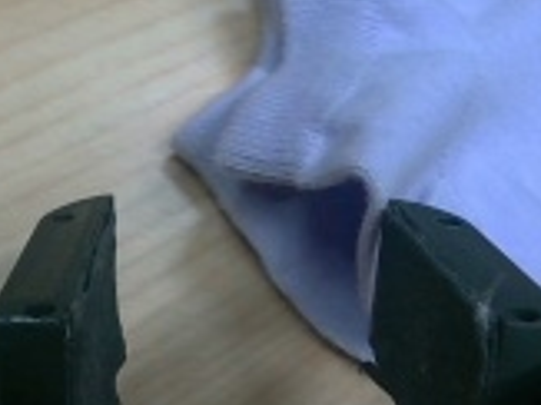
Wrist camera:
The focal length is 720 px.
Question: Is the point at (330, 227) nearer than 80mm to the camera or not?
Answer: No.

Question: How far is the sock seen at (506, 51) from me, looking through this camera?
Answer: 152mm.

Question: Straight-line distance, the point at (409, 187) to the sock seen at (506, 51)?
Answer: 55mm.

Question: So how far is the point at (443, 317) from the point at (482, 97)?
Answer: 74mm.

Question: Tell me the distance between the camera and the point at (443, 317).
Answer: 78mm.

Question: Estimate depth: the point at (482, 97).
Answer: 141mm.

